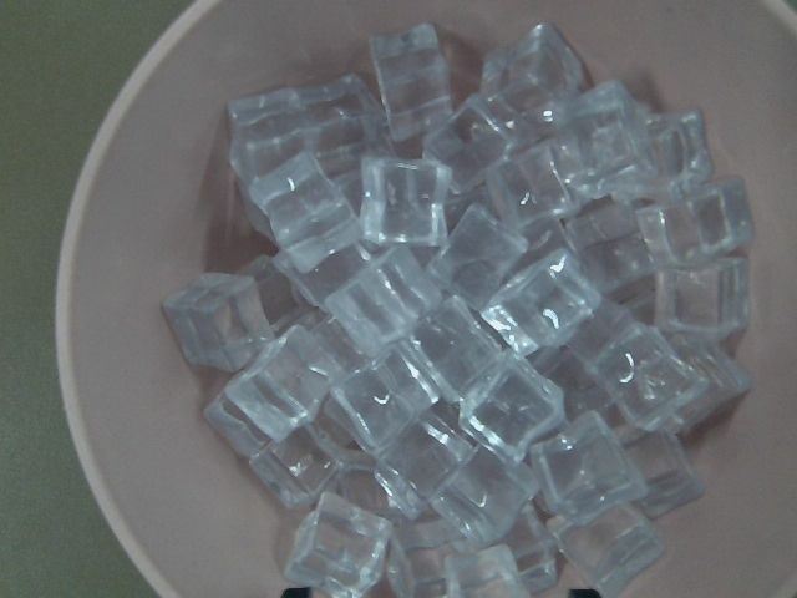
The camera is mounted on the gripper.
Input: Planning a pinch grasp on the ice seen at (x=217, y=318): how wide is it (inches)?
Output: 1.0 in.
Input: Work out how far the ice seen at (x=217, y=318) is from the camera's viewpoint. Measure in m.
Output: 0.169 m.
